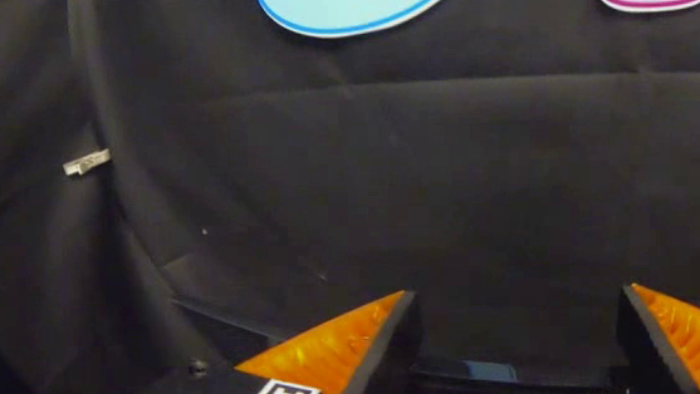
- Along the viewing direction, how far away is the black cloth wall @ (x=533, y=166) (inches)? Tell me briefly.
- Estimated at 16.6 inches.
- What depth would a depth sensor at the camera report for the spot at pixel (x=397, y=43) (inches)? Tell me briefly.
- The camera is 16.7 inches from the spot at pixel (x=397, y=43).
- What's the z-distance of the spot at pixel (x=450, y=259) from the camera (inches)? Tell me briefly.
- The spot at pixel (x=450, y=259) sits about 21.1 inches away.
